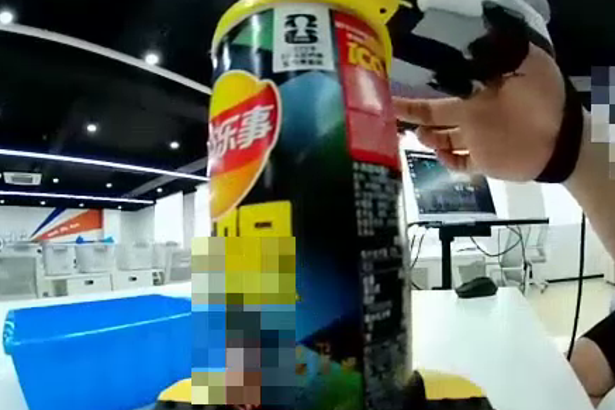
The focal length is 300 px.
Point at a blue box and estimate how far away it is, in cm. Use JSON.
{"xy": [94, 361], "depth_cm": 15.5}
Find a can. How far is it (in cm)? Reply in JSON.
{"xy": [304, 151], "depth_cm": 7.1}
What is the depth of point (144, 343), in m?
0.195
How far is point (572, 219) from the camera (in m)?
3.086
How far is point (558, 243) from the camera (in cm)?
319.7
